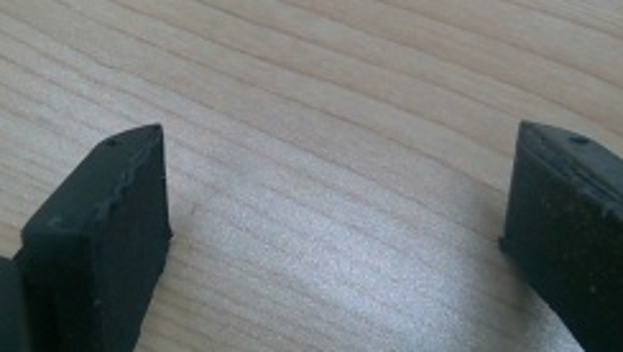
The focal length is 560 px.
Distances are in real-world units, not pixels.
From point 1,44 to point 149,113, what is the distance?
1.67 inches

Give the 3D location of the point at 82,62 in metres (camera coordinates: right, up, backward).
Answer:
(-0.053, 0.026, -0.124)

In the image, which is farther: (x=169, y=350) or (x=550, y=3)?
(x=550, y=3)

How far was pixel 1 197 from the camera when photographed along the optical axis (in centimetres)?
11.0

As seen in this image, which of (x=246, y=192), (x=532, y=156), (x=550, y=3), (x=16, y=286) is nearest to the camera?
(x=16, y=286)

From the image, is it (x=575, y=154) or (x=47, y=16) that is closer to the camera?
(x=575, y=154)

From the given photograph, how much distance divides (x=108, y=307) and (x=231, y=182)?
0.156 ft

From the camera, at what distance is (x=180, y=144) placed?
116 mm

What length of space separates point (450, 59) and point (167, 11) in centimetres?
6.8

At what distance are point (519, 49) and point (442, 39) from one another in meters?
0.018

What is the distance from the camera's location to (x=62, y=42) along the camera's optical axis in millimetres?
127

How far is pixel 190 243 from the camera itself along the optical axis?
107 mm

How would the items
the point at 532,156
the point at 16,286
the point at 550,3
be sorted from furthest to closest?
the point at 550,3 → the point at 532,156 → the point at 16,286

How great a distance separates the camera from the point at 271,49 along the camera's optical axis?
12.7cm

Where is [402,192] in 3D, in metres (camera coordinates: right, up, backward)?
(0.018, -0.003, -0.113)

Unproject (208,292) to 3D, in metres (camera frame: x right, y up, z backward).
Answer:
(-0.019, -0.021, -0.103)

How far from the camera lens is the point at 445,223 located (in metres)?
0.110

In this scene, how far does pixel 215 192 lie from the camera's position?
112 mm

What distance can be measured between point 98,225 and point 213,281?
0.138ft

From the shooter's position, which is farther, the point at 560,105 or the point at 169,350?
the point at 560,105

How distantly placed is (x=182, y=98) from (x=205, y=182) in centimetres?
2.2

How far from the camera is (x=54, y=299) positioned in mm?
65

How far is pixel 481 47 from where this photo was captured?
5.06 inches
